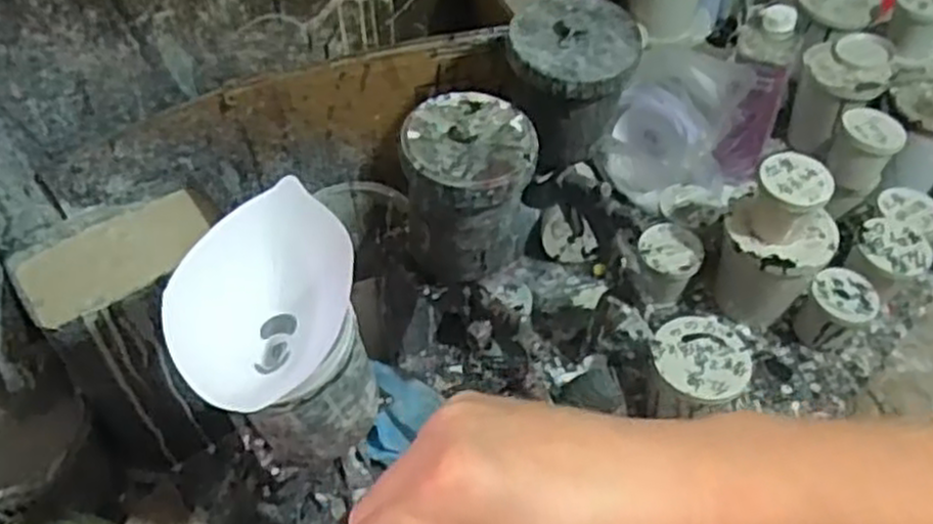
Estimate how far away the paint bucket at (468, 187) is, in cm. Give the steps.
Opposite edges: (466, 91), (466, 282)
Real size ~ 14.6 cm
Apparent size = 282 - 91 = 191 px
Focal length ~ 780 px
Depth = focal length * real size / apparent size = 780 * 14.6 / 191 = 59.6 cm
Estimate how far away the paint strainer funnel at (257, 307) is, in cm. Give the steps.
Opposite edges: (182, 378), (340, 220)
Real size ~ 13.4 cm
Apparent size = sqrt((340 - 182)**2 + (378 - 220)**2) = 223 px
Depth = focal length * real size / apparent size = 780 * 13.4 / 223 = 46.9 cm
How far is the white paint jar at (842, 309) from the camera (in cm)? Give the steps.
Opposite edges: (857, 272), (818, 349)
Real size ~ 9.3 cm
Apparent size = sqrt((857 - 818)**2 + (349 - 272)**2) = 86 px
Depth = focal length * real size / apparent size = 780 * 9.3 / 86 = 84.3 cm
